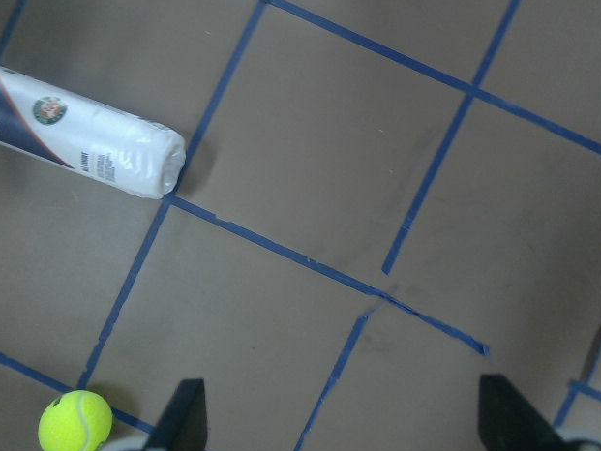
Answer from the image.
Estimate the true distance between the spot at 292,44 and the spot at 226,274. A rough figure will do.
Roughly 26 cm
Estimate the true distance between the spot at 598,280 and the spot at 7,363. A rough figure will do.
Roughly 65 cm
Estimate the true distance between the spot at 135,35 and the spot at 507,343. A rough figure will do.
Roughly 52 cm
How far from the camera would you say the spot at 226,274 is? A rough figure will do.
Roughly 49 cm
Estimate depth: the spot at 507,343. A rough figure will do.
Roughly 48 cm
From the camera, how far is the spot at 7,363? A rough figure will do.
Roughly 50 cm
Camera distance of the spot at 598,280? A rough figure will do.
Roughly 47 cm
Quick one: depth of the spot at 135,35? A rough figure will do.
Roughly 48 cm
